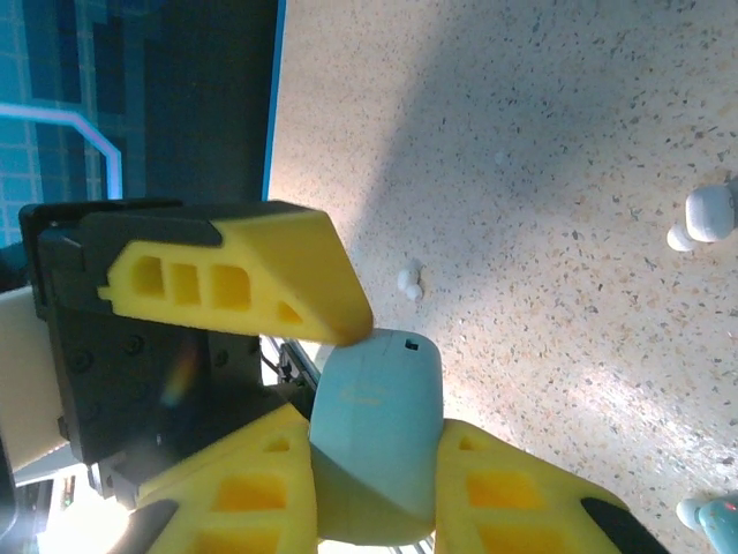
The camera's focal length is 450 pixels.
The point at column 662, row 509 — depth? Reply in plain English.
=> That's 19.5 cm.
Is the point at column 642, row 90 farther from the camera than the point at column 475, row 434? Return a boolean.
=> True
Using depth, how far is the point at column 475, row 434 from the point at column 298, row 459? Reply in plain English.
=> I get 3.3 cm.
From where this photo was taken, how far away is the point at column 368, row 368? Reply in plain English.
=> The depth is 8.9 cm.
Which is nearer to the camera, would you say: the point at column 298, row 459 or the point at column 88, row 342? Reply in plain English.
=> The point at column 298, row 459 is closest.
